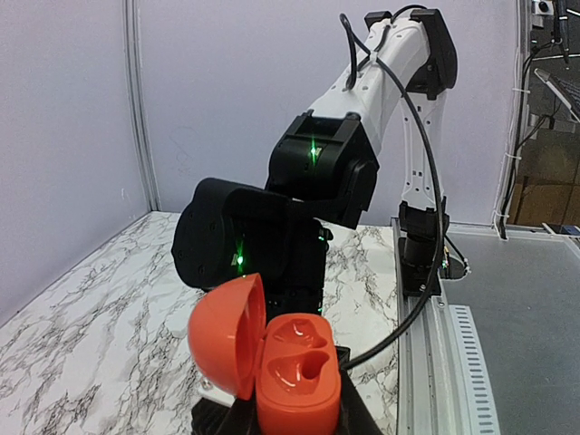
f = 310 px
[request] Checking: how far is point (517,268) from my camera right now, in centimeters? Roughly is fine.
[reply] 52 cm
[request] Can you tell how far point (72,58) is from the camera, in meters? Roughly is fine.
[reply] 0.54 m
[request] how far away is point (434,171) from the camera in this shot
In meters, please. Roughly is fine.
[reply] 0.42 m
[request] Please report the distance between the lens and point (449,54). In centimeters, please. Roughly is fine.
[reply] 30 cm
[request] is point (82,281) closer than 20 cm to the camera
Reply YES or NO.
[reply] NO
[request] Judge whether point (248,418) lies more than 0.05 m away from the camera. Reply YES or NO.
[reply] YES
